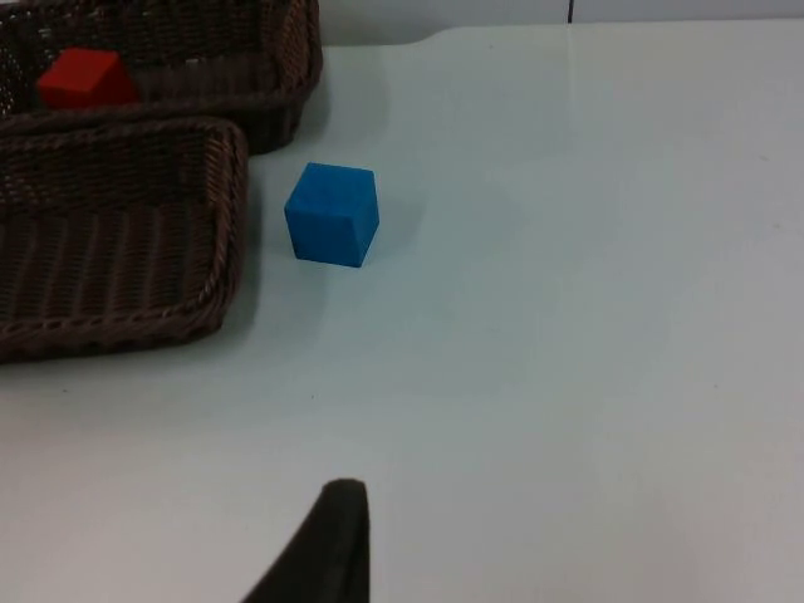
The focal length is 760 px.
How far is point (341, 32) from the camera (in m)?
0.74
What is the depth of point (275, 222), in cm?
57.5
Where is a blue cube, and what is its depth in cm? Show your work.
Position in the image: (333, 214)
Edge pixels: (324, 263), (338, 166)
Span in the image = sqrt((338 - 324)^2 + (263 - 166)^2) = 98 px
True span: about 6.8 cm
Depth = focal length * true span / span in the image = 760 * 6.8 / 98 = 52.7 cm
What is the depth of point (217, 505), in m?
0.43
